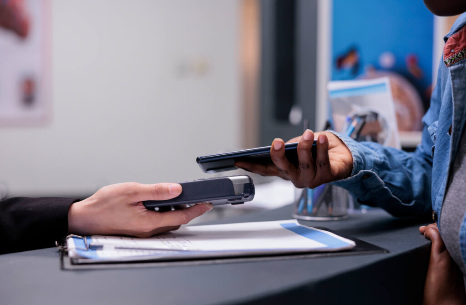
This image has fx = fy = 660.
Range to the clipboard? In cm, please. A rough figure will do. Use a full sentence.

The clipboard has a depth from the camera of 64 centimeters.

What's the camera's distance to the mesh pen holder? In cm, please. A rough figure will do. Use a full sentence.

From where the picture was taken, the mesh pen holder is about 93 centimeters away.

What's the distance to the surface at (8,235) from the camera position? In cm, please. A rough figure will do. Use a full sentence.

The depth of the surface at (8,235) is 71 centimeters.

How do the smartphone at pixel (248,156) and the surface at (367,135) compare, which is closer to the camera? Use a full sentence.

Comparing the smartphone at pixel (248,156) and the surface at (367,135), the smaller distance from the camera belongs to the smartphone at pixel (248,156).

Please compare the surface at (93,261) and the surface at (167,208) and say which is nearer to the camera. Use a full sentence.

Comparing how far the surface at (93,261) and the surface at (167,208) are from the camera, the nearer is the surface at (93,261).

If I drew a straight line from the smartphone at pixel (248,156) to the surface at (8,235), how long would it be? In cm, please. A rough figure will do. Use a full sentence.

The 3D distance between the smartphone at pixel (248,156) and the surface at (8,235) comes to 28 centimeters.

